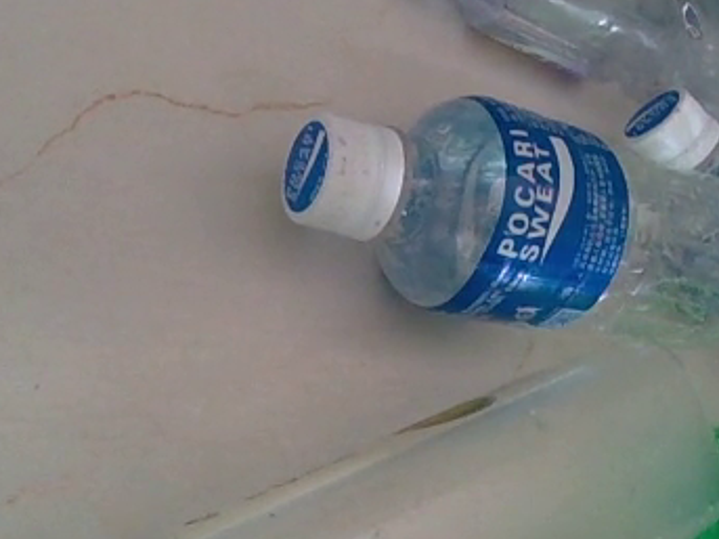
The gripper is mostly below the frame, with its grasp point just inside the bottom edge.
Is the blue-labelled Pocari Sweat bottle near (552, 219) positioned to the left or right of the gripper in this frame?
right

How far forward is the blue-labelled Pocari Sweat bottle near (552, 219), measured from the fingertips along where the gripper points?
around 12.7 centimeters

